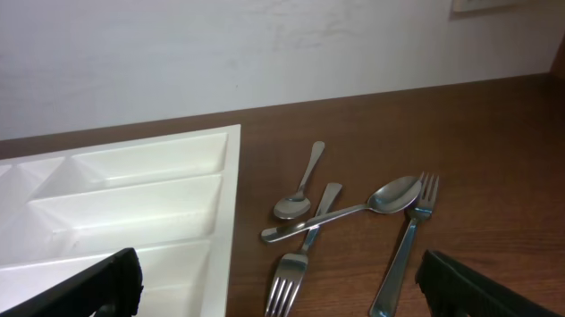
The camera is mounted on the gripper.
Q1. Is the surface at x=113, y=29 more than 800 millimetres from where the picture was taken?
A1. No.

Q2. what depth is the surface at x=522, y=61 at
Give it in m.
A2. It's roughly 0.588 metres from the lens.

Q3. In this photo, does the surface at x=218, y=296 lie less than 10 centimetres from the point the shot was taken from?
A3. No.

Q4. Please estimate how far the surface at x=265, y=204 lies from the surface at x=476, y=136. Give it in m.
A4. Just about 0.333 metres.

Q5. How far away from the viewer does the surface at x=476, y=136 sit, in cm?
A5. About 43.6 centimetres from the camera.

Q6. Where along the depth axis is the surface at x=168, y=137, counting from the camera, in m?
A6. 0.441 metres or so.

